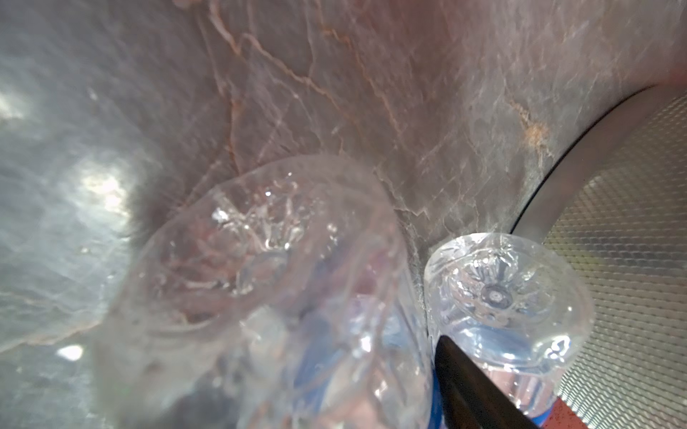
Depth order question: does point [227, 398] come after point [511, 122] going away from the camera?
Answer:
No
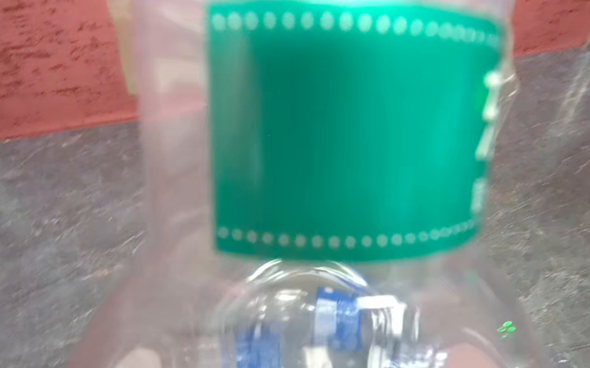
Depth order question: does point [84, 89] come after point [72, 336] going away from the camera?
Answer:
Yes
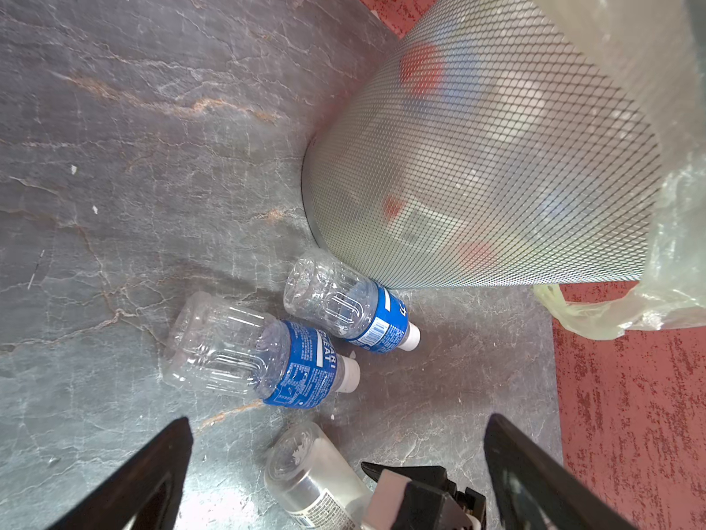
Depth order question: does point [442, 500] come after point [570, 402] going away from the camera?
Answer:
No
